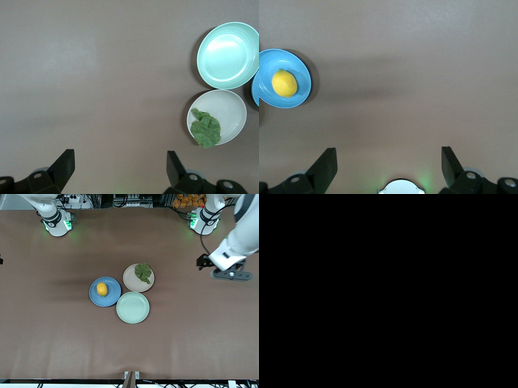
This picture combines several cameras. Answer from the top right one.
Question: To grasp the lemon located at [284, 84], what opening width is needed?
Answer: 8.0 cm.

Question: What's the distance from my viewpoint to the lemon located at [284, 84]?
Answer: 53.6 cm.

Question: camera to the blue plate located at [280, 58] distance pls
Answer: 56.4 cm.

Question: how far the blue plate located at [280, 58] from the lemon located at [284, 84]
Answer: 9.1 cm.

